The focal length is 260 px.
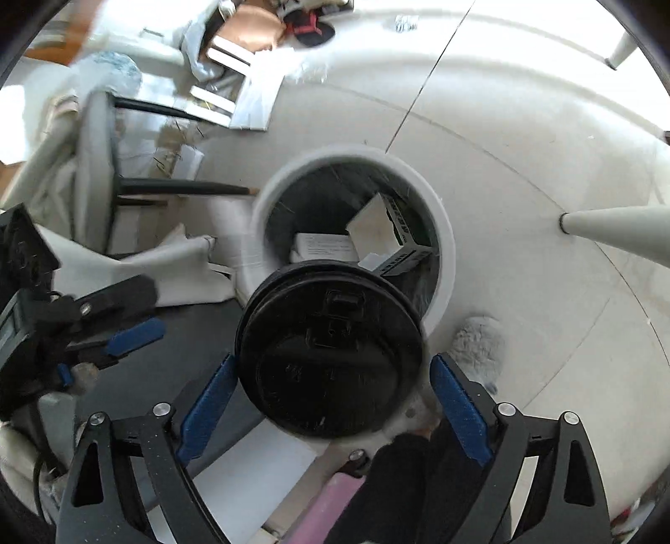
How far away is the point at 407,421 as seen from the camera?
1.532 feet

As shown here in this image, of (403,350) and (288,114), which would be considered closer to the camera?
(403,350)

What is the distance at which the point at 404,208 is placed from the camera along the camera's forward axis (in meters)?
0.333

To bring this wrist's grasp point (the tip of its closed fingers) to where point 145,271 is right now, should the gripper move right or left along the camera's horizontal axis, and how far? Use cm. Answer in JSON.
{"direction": "left", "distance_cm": 37.4}

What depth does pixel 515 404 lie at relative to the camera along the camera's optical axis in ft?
1.432

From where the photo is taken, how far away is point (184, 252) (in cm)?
48.7

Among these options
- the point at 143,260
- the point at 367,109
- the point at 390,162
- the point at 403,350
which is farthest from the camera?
the point at 367,109

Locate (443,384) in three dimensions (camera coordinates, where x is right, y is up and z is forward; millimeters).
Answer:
(43, -40, 89)

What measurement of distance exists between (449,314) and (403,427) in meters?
0.257

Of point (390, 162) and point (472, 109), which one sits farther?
point (472, 109)

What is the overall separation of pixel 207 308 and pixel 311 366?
2.014ft

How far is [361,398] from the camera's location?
100 mm

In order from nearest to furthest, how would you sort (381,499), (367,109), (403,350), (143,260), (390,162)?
(403,350) → (390,162) → (381,499) → (143,260) → (367,109)

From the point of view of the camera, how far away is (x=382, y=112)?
17.73 inches

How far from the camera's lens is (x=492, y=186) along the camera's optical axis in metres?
0.393

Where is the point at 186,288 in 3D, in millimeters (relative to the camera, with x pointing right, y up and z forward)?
(-365, -13, 552)

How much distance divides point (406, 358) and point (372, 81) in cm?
59.5

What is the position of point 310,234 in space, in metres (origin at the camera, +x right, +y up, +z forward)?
(-0.035, 0.071, 0.363)

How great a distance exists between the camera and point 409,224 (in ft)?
1.056

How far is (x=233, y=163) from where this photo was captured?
2.094 ft

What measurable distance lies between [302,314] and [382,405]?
0.054 m

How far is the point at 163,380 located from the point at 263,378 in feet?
1.601

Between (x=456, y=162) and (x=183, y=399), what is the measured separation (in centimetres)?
52.5

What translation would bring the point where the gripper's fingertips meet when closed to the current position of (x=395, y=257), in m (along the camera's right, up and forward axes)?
(0.076, 0.069, 0.190)

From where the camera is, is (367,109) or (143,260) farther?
(367,109)

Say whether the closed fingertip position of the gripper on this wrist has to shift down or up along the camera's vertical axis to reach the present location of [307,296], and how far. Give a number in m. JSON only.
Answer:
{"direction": "up", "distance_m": 0.032}

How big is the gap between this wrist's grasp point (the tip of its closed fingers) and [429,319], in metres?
0.149
